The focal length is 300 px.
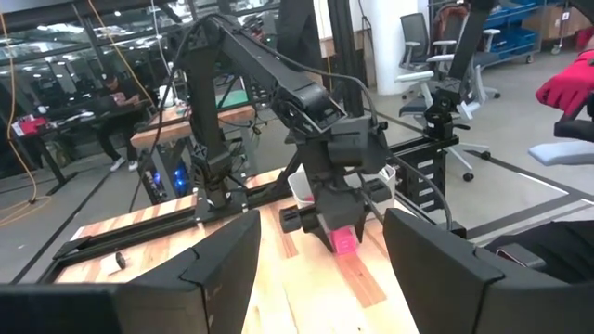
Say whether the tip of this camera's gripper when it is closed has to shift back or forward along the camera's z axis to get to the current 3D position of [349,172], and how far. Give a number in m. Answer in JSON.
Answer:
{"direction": "forward", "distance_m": 0.326}

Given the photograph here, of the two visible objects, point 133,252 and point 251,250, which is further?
point 133,252

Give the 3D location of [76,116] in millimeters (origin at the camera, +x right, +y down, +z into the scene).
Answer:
(-2869, -692, 3836)

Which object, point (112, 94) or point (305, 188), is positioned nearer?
point (305, 188)

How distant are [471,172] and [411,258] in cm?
270.5

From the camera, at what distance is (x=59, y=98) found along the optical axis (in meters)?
3.75

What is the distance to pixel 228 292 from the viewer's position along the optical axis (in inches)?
2.79

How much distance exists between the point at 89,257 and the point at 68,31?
412.4 cm

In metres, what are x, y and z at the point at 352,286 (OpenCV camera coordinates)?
(0.081, 0.177, 0.457)

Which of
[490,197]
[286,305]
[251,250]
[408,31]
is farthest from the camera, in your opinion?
[408,31]

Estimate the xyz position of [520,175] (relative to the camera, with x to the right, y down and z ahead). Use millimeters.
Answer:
(1663, 43, 2237)

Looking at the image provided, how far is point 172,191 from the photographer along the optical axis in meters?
2.06

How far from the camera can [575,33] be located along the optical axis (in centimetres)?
445.6

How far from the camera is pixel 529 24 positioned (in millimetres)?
4425

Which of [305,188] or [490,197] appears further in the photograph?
[490,197]

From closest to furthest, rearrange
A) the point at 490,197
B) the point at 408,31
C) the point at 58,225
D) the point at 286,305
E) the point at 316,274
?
the point at 286,305 < the point at 316,274 < the point at 490,197 < the point at 58,225 < the point at 408,31

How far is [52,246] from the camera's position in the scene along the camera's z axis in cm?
273.9

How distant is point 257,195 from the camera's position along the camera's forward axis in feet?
2.46

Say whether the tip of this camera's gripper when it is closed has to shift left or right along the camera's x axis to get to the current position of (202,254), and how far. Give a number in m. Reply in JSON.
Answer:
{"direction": "left", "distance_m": 0.032}

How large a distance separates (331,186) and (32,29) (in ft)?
15.40

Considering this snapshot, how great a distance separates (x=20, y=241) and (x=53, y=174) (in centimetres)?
154.4

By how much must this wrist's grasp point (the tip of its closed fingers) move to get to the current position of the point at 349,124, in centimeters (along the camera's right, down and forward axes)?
(5.9, -8.1, 30.4)

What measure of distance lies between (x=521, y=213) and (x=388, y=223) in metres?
2.23

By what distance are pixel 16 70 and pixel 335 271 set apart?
4.79 m

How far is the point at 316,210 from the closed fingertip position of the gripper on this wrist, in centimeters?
39.3

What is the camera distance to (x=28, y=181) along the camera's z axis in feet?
13.77

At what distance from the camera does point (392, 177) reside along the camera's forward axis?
58.0 cm
